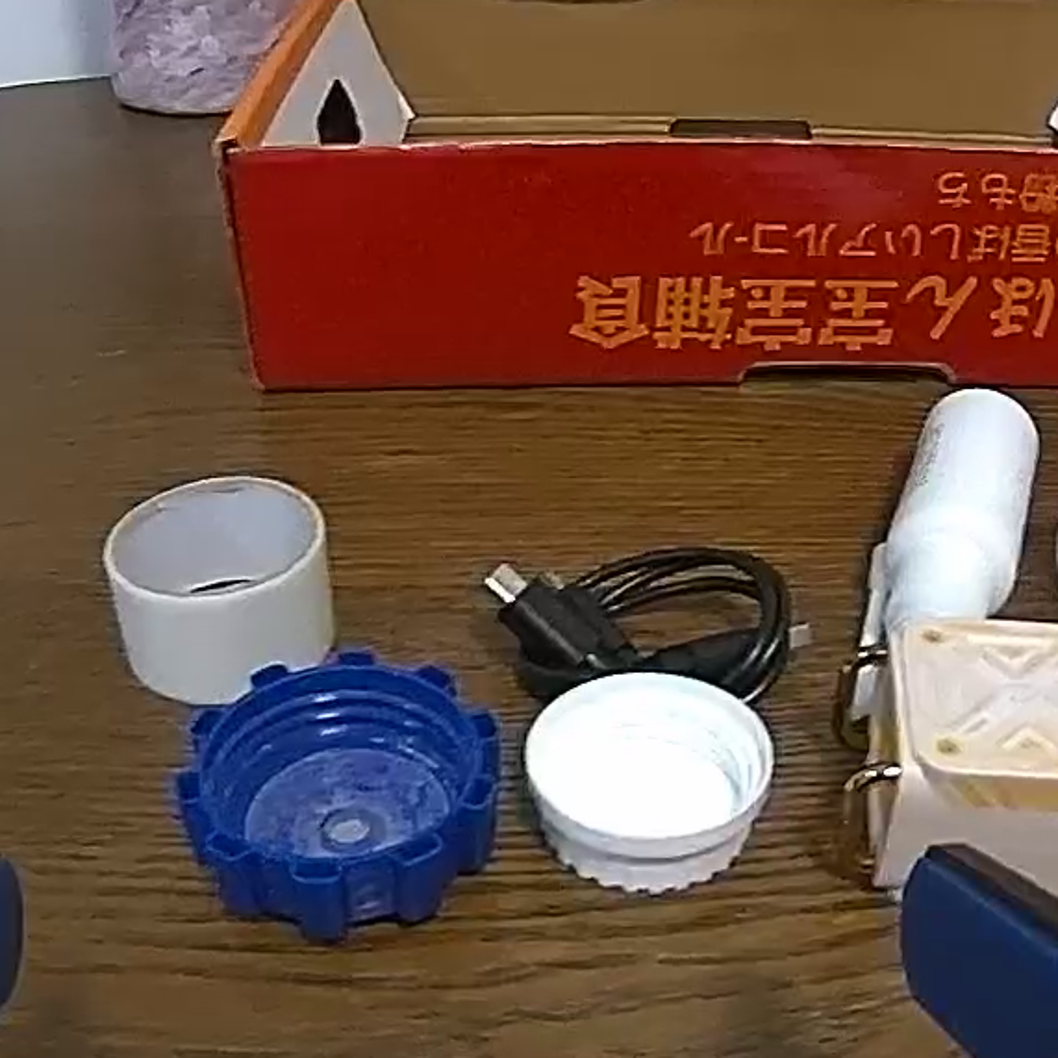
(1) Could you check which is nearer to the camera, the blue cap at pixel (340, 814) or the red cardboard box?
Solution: I'd say the blue cap.
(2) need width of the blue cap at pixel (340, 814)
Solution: About 5.2 cm, judging by the image.
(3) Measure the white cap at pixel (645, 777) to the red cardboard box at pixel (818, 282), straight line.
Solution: About 17.1 cm apart.
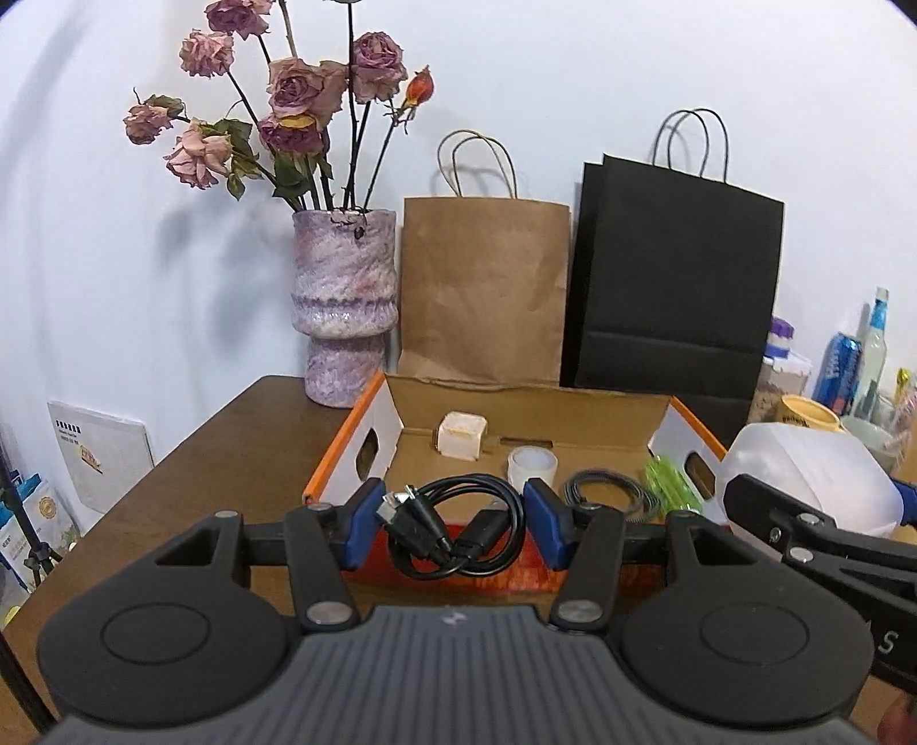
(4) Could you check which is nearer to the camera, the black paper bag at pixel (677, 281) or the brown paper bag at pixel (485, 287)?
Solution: I'd say the black paper bag.
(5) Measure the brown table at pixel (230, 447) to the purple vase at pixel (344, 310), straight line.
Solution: About 19.9 cm apart.
